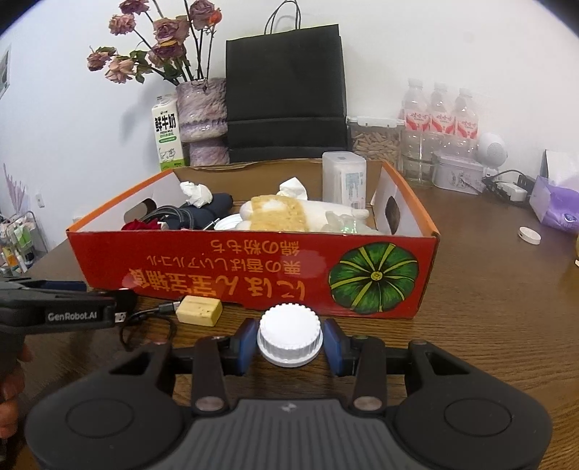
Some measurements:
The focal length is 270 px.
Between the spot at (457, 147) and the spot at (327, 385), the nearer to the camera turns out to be the spot at (327, 385).
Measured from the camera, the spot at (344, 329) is 19 cm away.
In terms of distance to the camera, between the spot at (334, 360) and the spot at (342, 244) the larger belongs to the spot at (342, 244).
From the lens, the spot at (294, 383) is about 15 cm away.
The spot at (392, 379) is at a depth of 14 cm.
